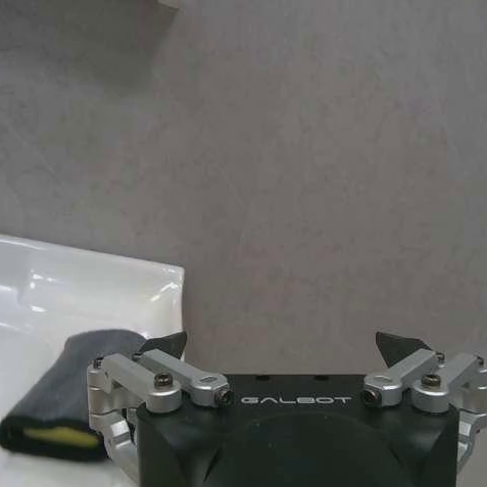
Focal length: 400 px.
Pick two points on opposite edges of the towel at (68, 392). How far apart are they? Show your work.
Actual size ≈ 13.4 cm
Endpoints: (45, 456), (91, 331)
Size in pixels = √((91 − 45)² + (456 − 331)²) = 133 px
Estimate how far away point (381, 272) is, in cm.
74.6
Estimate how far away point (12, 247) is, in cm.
56.5
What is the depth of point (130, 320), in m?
0.566
